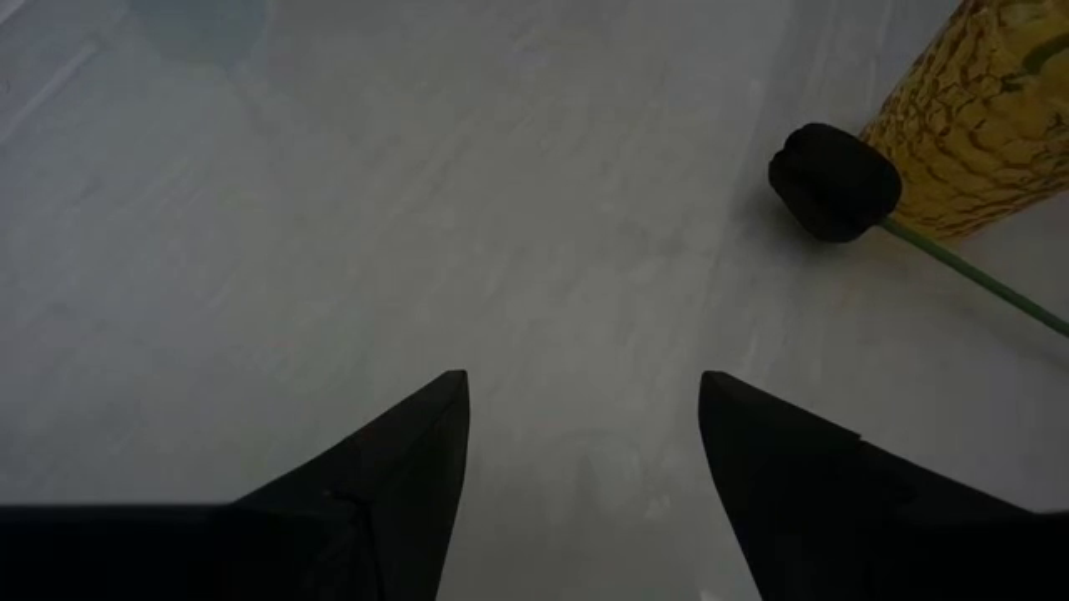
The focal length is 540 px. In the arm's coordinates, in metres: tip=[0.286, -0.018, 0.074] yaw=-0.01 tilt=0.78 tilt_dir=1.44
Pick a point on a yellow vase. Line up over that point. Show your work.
Yellow vase: pixel (971, 126)
Spot straight below the gripper: (542, 459)
Gap right in the picture ~ 0.127 m
Gap up in the picture ~ 0.092 m
Picture right, in the arm's axes = (cos(yaw), sin(yaw)) = (cos(-0.01), sin(-0.01)) = (1.000, -0.010)
Picture up, in the arm's axes = (-sin(yaw), cos(yaw)) = (0.010, 1.000)
Move = gap right * picture right + gap up * picture up = 0.127 * (1.000, -0.010) + 0.092 * (0.010, 1.000) = (0.128, 0.091) m
New position = tip + move = (0.286, -0.018) + (0.128, 0.091) = (0.414, 0.073) m
Distance to move = sqrt(0.128**2 + 0.091**2) = 0.157 m
Lined up to begin with (within 0.02 m)? 0.157 >= 0.02, so no
